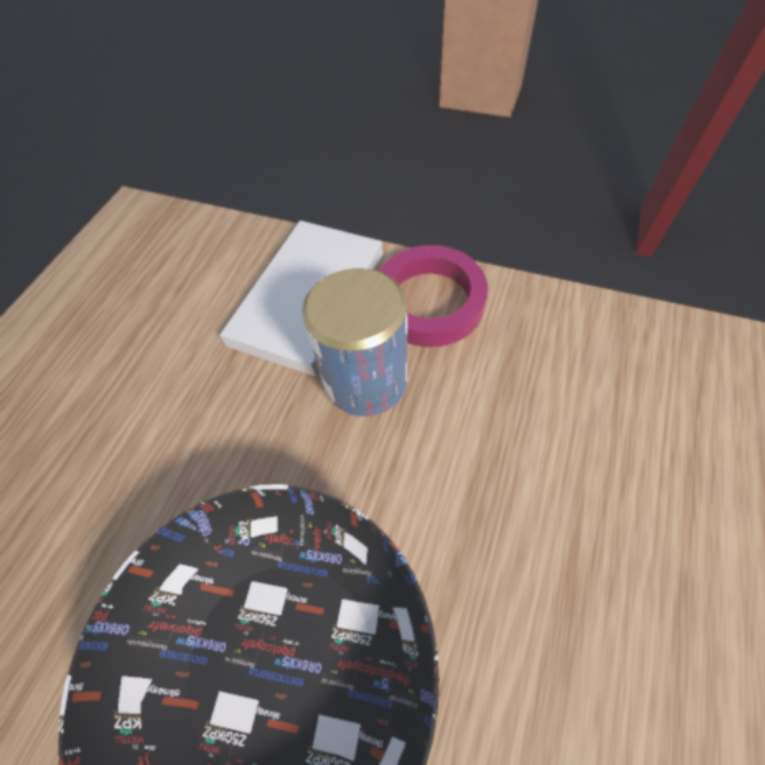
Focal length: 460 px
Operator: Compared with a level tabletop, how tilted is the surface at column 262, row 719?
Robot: roughly 0 degrees
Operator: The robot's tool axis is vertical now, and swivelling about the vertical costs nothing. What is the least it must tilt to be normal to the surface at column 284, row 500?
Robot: roughly 76 degrees
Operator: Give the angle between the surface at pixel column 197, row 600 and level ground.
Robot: roughly 41 degrees
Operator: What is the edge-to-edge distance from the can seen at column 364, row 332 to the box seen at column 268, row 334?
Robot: roughly 1 centimeter
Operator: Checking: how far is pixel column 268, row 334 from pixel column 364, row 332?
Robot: roughly 15 centimeters
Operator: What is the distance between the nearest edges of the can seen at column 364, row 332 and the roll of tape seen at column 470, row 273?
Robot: roughly 2 centimeters
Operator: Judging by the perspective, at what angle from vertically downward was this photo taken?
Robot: roughly 30 degrees
